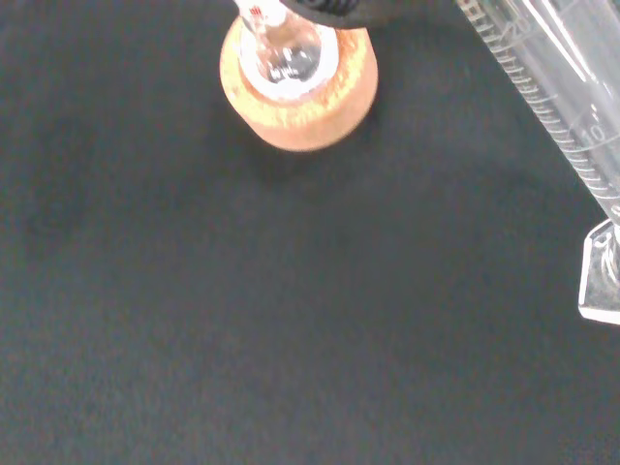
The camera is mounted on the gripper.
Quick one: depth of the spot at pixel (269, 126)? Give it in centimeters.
29.9 cm.
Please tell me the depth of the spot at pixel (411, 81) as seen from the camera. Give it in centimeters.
31.5 cm.
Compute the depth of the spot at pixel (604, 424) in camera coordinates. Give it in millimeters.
252 mm.
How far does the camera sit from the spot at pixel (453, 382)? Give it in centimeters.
27.2 cm.
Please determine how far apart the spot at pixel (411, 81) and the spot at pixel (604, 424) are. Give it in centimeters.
18.7 cm.
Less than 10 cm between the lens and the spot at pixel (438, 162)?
No.
